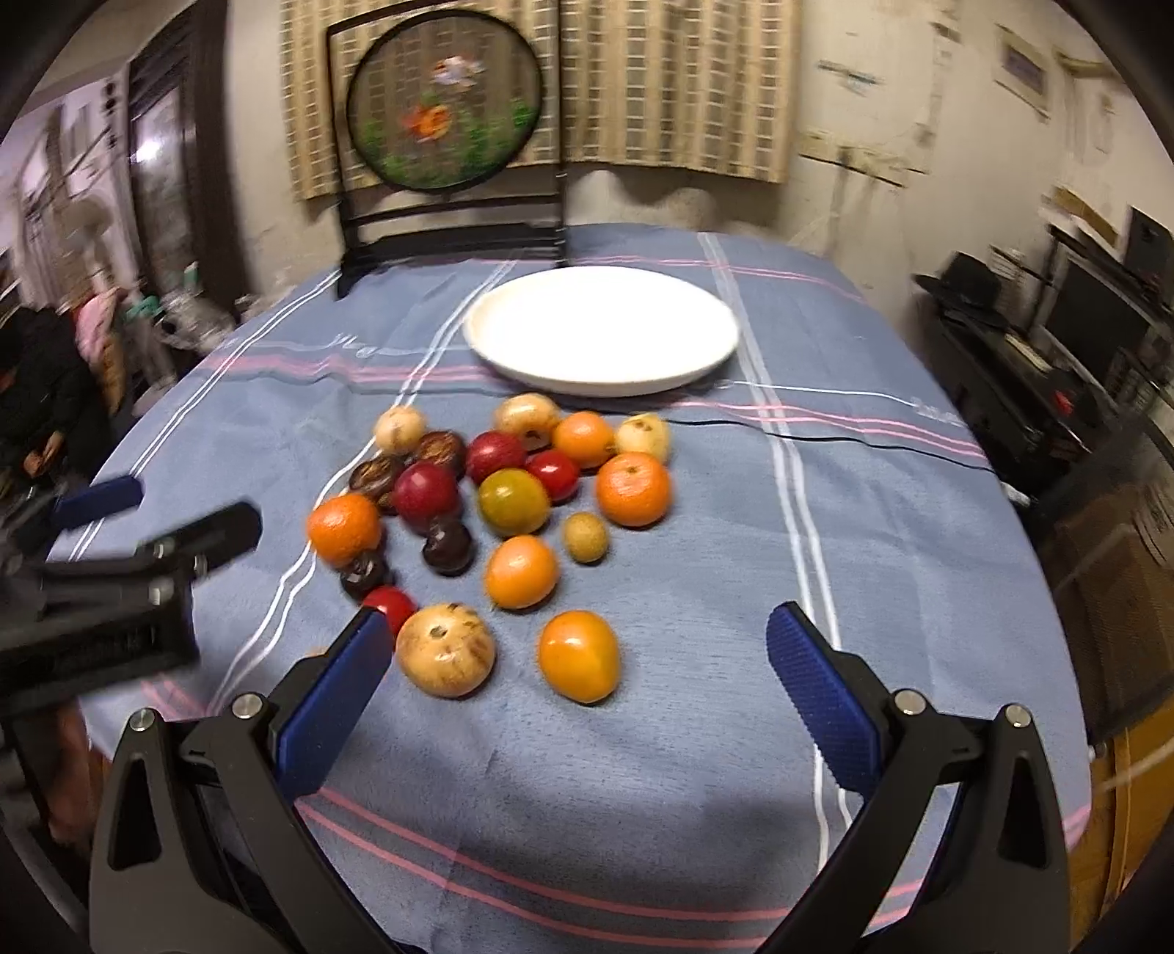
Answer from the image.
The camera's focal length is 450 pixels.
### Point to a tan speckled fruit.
(447,650)

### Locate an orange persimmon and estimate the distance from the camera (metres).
(580,656), 0.18m

